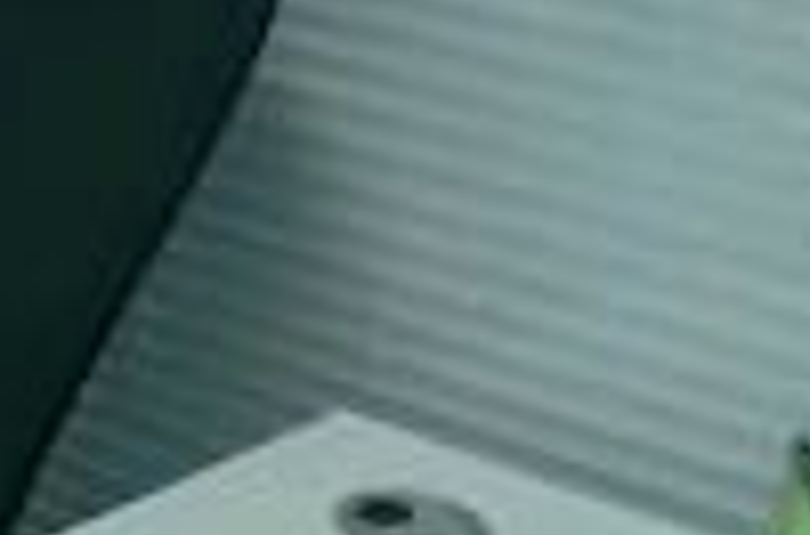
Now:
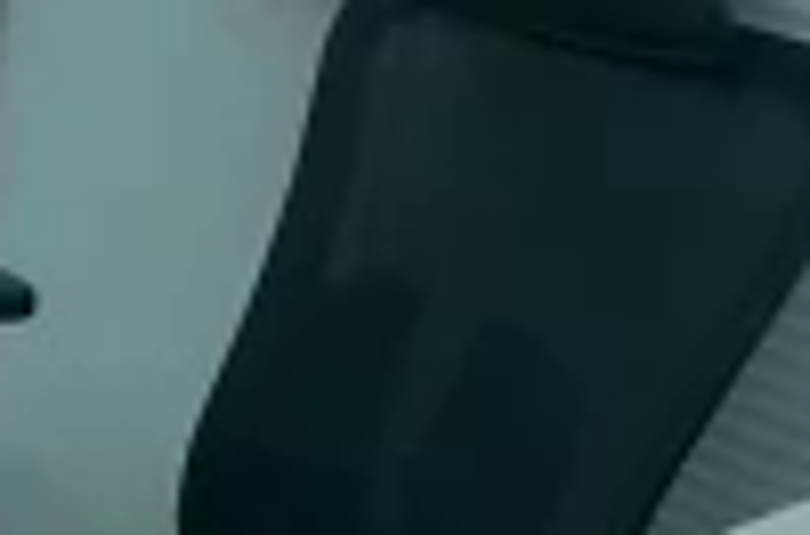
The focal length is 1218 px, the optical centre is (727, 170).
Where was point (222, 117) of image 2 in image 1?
out of view
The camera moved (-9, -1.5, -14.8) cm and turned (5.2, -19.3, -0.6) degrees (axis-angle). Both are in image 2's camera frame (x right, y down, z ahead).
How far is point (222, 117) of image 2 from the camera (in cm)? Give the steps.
Same point in image 1: out of view, so can't triangulate
Depth by eye ≈ 127.4 cm
